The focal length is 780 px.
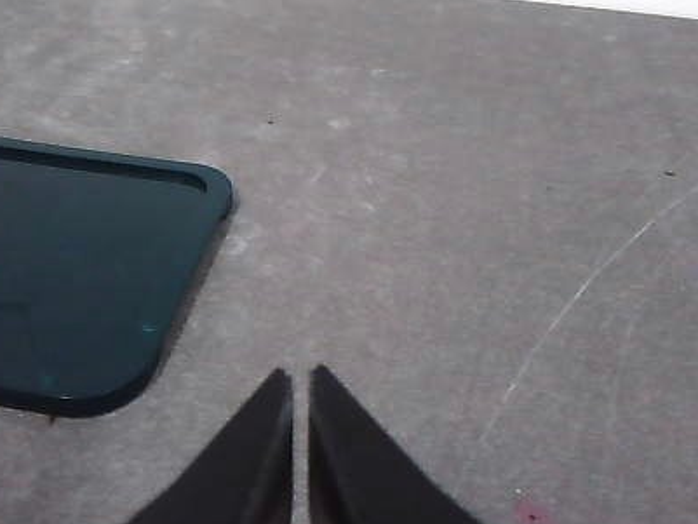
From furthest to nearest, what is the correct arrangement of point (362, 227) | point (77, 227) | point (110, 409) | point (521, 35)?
point (521, 35)
point (362, 227)
point (77, 227)
point (110, 409)

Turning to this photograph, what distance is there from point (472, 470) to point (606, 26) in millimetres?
489

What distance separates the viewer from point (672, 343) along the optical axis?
0.328 meters

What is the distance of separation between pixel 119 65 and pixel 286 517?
1.443 feet

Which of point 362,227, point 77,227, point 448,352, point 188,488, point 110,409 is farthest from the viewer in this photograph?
point 362,227

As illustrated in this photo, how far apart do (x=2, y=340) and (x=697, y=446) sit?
24.8cm

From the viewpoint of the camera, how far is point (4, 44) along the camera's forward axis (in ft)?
1.654

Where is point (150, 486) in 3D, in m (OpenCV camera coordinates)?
(-0.062, 0.070, 0.246)

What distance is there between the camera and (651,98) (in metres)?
0.533

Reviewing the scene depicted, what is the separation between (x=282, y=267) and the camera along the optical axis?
0.343 meters

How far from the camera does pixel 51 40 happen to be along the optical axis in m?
0.517

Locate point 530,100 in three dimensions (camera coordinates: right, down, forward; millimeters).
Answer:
(117, -105, 512)

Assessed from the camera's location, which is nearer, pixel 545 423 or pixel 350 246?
pixel 545 423

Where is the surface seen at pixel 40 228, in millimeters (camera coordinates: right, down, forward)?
(-137, -15, 341)

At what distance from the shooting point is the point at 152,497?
0.243 metres

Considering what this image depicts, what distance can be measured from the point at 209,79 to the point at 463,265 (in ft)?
0.744

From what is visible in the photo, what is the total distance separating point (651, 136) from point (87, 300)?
1.144 ft

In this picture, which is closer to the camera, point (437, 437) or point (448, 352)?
point (437, 437)

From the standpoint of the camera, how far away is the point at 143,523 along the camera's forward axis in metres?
0.080

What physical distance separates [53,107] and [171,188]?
0.119 metres

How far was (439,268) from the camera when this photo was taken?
1.159ft

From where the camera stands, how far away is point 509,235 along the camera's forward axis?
1.247 feet
